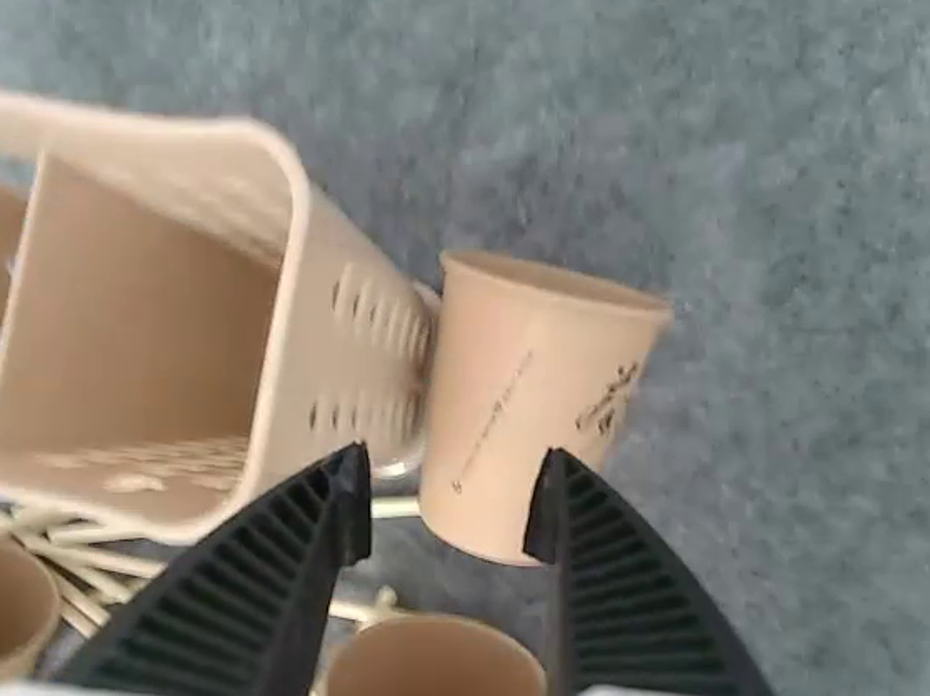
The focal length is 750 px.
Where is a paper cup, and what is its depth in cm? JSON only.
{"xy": [544, 343], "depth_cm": 21.5}
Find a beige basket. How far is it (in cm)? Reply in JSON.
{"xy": [154, 263], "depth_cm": 24.5}
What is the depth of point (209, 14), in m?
0.328
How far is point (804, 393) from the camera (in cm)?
25.8
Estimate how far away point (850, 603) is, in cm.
25.6
